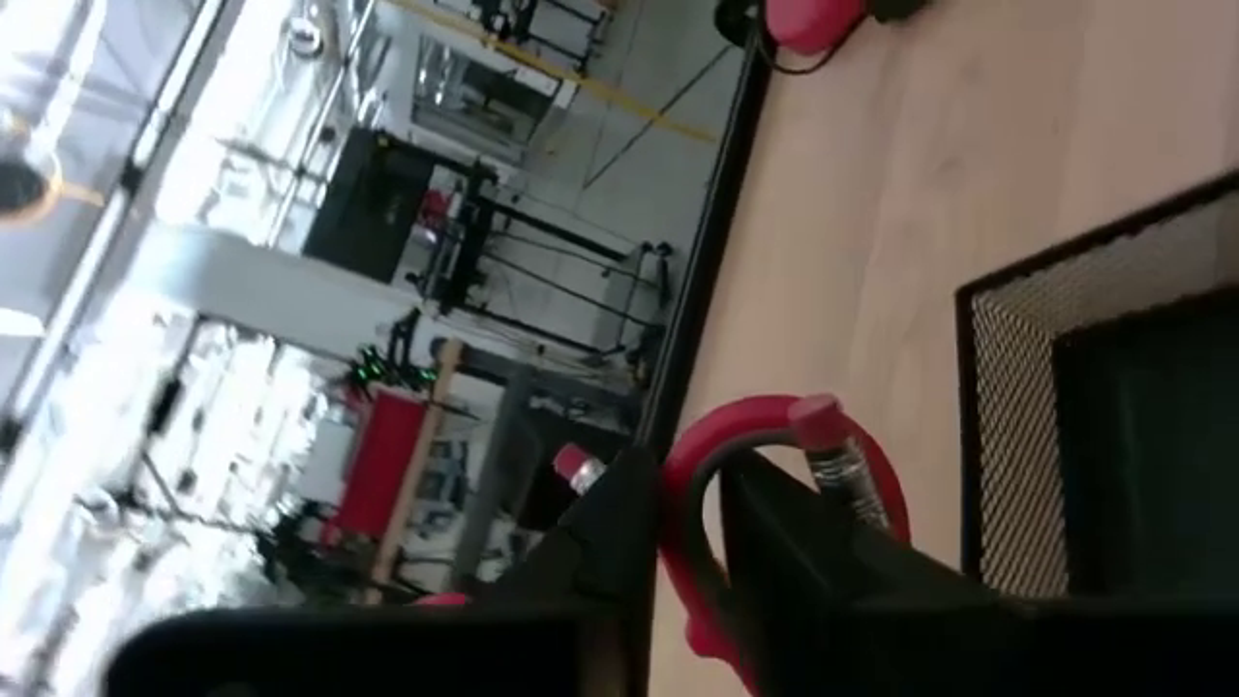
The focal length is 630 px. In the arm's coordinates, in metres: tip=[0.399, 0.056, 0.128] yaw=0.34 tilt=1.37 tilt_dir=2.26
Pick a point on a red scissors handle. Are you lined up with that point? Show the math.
Red scissors handle: at (777, 436)
Going straight down, the gripper lands at: (1148, 637)
Offset right in the picture ≈ 0.019 m (measured in the arm's xy plane; from this camera angle, the point appears left of the landing spot)
Offset up in the picture ≈ -0.004 m
Picture right, in the arm's axes = (cos(yaw), sin(yaw)) = (cos(0.34), sin(0.34)) = (0.943, 0.333)
Picture up, in the arm's axes = (-sin(yaw), cos(yaw)) = (-0.333, 0.943)
Move = offset right × picture right + offset up × picture up = 0.019 × (0.943, 0.333) + (-0.004) × (-0.333, 0.943) = (0.019, 0.003) m
New position = tip + move = (0.399, 0.056) + (0.019, 0.003) = (0.418, 0.059) m
Distance to move = √(0.019² + 0.003²) = 0.019 m
Lined up (within 0.02 m)? 0.019 < 0.02, so yes
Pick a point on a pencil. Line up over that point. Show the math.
Pencil: at (835, 465)
Going straight down, the gripper lands at: (1148, 637)
Offset right in the picture ≈ 0.024 m (measured in the arm's xy plane; from this camera angle, the point appears left of the landing spot)
Offset up in the picture ≈ -0.011 m (measured in the arm's xy plane; from this camera angle, the point appears above the landing spot)
Picture right, in the arm's axes = (cos(yaw), sin(yaw)) = (cos(0.34), sin(0.34)) = (0.943, 0.333)
Picture up, in the arm's axes = (-sin(yaw), cos(yaw)) = (-0.333, 0.943)
Move = offset right × picture right + offset up × picture up = 0.024 × (0.943, 0.333) + (-0.011) × (-0.333, 0.943) = (0.026, -0.002) m
New position = tip + move = (0.399, 0.056) + (0.026, -0.002) = (0.425, 0.054) m
Distance to move = √(0.026² + (-0.002)²) = 0.026 m
Lined up already (within 0.02 m)? 0.026 ≥ 0.02, so no
